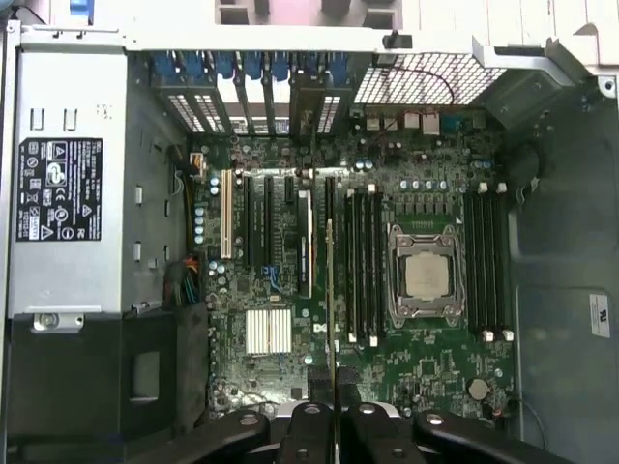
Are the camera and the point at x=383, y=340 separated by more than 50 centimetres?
Nope.
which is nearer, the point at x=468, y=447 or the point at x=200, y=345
The point at x=468, y=447.
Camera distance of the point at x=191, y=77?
27.8 centimetres.
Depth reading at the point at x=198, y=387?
31.9 centimetres.
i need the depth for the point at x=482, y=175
40.0 centimetres.
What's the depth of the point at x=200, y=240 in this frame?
37.2 centimetres.
